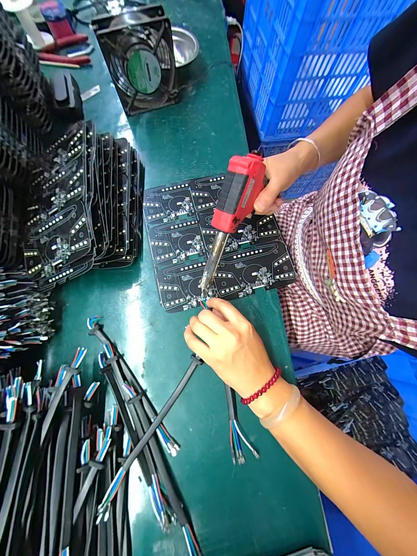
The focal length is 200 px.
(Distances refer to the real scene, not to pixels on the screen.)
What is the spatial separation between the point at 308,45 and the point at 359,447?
89.3 cm

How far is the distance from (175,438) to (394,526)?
0.23 meters

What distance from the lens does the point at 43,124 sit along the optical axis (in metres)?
0.38

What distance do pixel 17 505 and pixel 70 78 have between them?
2.249 ft

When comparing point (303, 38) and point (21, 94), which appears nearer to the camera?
point (21, 94)

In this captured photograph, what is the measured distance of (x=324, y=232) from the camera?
0.28 meters

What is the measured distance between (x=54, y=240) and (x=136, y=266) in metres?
0.11

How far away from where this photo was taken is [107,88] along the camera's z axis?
43.1 cm

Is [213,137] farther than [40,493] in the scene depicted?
Yes

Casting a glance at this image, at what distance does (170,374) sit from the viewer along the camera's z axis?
28.1 centimetres

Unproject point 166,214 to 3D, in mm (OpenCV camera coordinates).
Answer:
(-75, -115, 351)

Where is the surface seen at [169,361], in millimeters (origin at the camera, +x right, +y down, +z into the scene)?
(-57, 122, 286)

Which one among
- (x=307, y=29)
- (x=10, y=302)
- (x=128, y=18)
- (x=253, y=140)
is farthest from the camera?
(x=253, y=140)

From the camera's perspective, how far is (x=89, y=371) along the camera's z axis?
28.3 cm

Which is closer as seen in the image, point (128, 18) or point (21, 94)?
point (128, 18)

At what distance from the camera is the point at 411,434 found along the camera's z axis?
0.79 metres

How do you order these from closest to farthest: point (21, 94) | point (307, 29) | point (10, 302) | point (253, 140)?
point (10, 302) < point (21, 94) < point (307, 29) < point (253, 140)

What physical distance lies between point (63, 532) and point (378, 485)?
1.102 ft

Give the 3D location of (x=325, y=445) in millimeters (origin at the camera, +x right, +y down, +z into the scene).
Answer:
(130, 185, 217)

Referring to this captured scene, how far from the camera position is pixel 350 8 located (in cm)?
48.5

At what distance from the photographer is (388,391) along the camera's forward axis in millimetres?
805

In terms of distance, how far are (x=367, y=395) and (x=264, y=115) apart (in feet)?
3.90

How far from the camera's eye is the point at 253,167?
0.701ft
